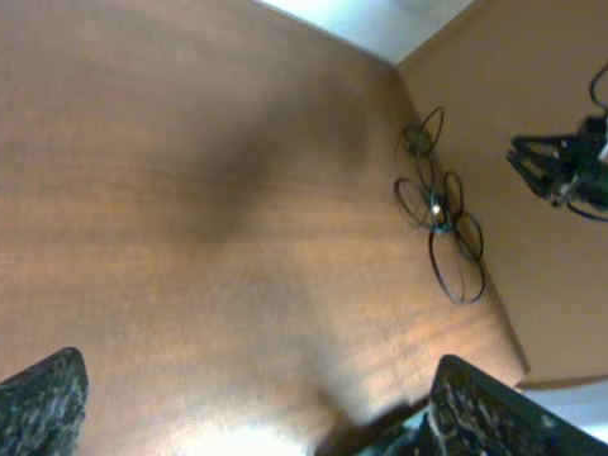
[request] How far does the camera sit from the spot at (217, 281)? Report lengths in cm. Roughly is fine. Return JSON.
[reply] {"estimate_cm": 44}
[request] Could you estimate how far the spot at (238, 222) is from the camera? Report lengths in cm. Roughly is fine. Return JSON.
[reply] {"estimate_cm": 50}
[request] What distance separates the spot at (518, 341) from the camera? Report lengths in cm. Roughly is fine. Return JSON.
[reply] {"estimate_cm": 93}
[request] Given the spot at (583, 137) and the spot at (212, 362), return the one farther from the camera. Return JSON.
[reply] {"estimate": "spot at (583, 137)"}
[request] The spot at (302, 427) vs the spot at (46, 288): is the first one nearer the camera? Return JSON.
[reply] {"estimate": false}
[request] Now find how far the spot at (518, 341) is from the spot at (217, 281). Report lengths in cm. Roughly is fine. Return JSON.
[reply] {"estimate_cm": 76}
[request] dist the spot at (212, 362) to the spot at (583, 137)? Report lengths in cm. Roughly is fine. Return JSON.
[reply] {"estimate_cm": 58}
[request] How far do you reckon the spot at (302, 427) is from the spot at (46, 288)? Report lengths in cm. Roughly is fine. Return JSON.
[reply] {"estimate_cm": 30}
